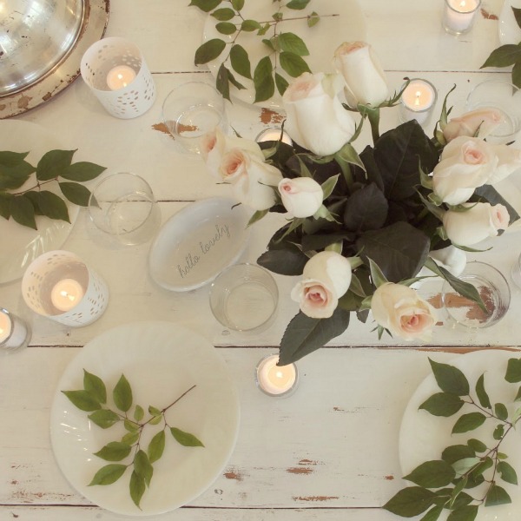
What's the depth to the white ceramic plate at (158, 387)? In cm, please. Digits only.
111.3

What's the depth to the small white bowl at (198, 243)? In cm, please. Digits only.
113.8

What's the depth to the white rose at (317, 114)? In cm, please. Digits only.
80.2

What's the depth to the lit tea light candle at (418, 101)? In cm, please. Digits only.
115.0

